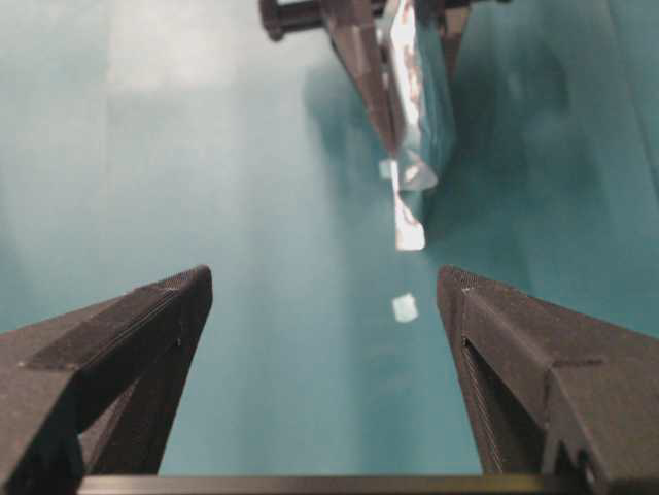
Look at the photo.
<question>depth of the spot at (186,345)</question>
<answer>~14.0 cm</answer>
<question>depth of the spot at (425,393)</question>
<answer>~36.9 cm</answer>
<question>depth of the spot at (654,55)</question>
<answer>~41.9 cm</answer>
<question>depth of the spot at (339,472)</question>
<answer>~36.0 cm</answer>
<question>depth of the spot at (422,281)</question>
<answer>~38.9 cm</answer>
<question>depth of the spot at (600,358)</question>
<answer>~9.0 cm</answer>
